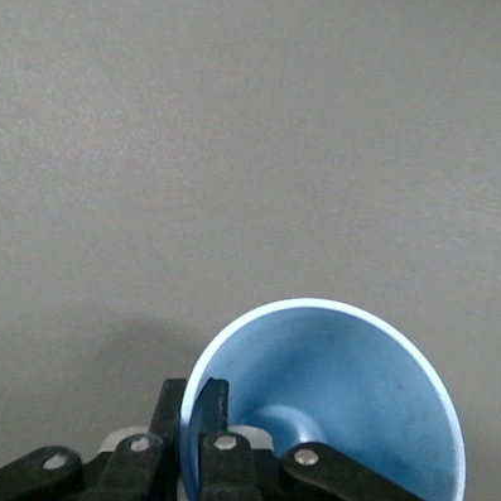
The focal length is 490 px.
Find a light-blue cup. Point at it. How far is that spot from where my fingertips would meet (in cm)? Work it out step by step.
Where the fingertips would meet: pixel (196, 430), depth ~ 16.4 cm
Light-blue cup: pixel (317, 371), depth ~ 18.3 cm
Forward = object depth - fingertip depth = 18.3 - 16.4 = 1.9 cm
Right of the fingertips ~ 4.4 cm
Down from the fingertips ~ -1.5 cm
Straight-line distance = sqrt(forward**2 + right**2 + down**2) = sqrt(1.9**2 + 4.4**2 + (-1.5)**2) = 5.0 cm
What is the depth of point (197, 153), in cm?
25.6
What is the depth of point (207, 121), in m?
0.26
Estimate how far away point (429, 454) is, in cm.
14.2
